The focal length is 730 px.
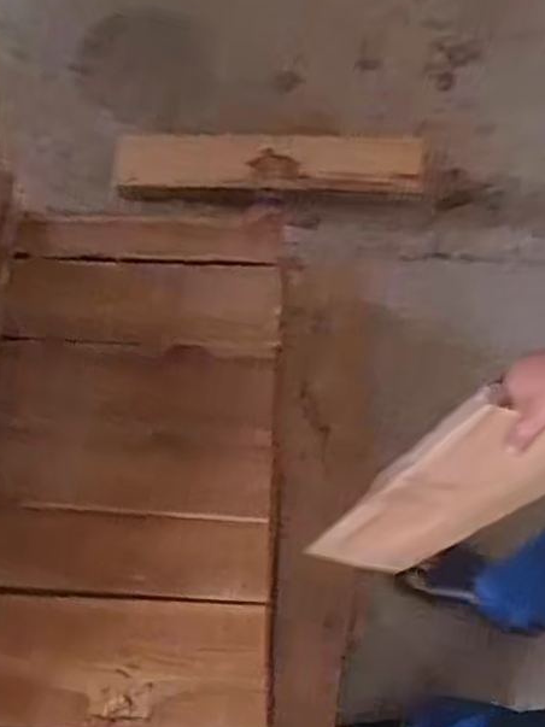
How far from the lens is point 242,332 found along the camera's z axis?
4.373 feet

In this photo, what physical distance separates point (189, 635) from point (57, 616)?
21.6 centimetres

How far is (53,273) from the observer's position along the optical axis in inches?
51.99

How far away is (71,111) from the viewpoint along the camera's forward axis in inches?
70.20

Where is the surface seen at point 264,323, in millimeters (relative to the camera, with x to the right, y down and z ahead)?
(-21, -57, 1339)

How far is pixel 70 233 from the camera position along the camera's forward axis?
1.343 metres

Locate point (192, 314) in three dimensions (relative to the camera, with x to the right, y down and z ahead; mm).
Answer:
(-146, -78, 1349)

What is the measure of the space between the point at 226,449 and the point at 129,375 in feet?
0.792

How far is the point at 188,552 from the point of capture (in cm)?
115.1

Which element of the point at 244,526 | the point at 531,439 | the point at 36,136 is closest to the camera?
the point at 531,439

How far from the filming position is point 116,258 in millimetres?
1369

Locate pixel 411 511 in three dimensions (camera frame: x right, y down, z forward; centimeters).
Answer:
(17.4, 19.3, 96.6)

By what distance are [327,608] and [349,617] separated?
43 mm

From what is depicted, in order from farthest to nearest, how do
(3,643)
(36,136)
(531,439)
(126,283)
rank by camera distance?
(36,136)
(126,283)
(3,643)
(531,439)

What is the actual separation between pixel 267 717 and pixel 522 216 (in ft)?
4.110

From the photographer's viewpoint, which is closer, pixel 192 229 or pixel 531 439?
pixel 531 439

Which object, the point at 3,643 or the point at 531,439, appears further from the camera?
the point at 3,643

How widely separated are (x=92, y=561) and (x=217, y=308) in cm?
50.1

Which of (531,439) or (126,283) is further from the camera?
(126,283)

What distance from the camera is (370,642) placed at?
131.7 cm

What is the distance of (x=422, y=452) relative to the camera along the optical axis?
2.776ft

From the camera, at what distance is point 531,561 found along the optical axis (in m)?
1.039

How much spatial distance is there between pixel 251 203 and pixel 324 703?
1.032 metres
